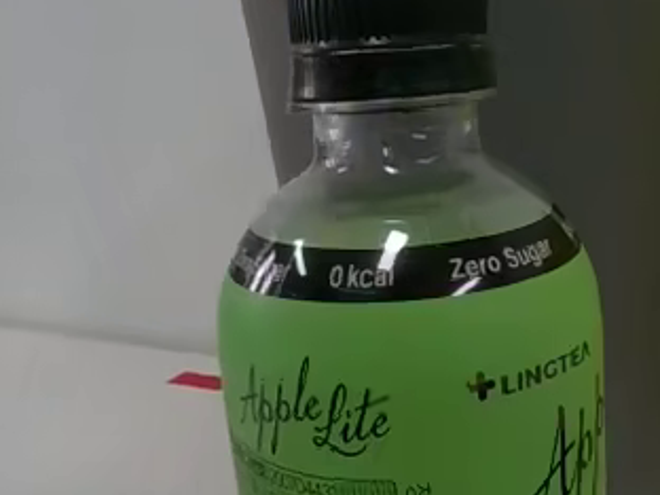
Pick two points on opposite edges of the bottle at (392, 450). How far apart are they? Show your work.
True size ~ 5.7 cm
Edge pixels: (233, 453), (601, 447)
Apparent size = sqrt((601 - 233)**2 + (453 - 447)**2) = 368 px
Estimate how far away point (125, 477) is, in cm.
40.3
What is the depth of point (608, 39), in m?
0.24
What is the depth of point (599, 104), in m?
0.25
